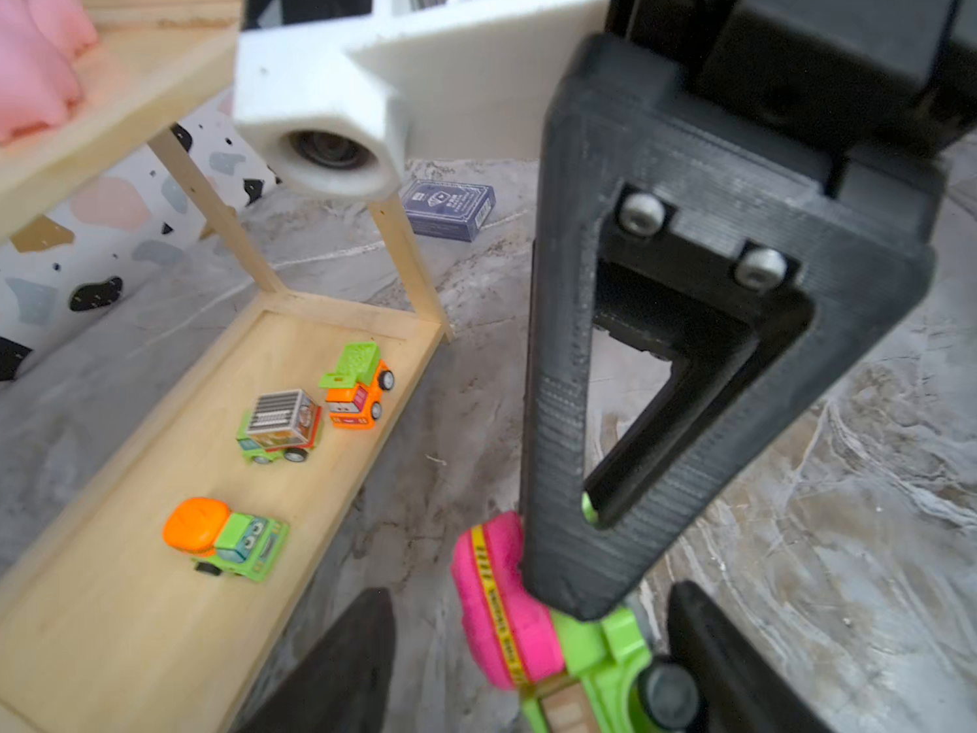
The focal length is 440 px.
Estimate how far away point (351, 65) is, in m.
0.09
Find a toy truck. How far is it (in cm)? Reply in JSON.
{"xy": [361, 377], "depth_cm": 27.8}
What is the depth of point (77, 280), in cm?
44.3
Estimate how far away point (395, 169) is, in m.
0.10
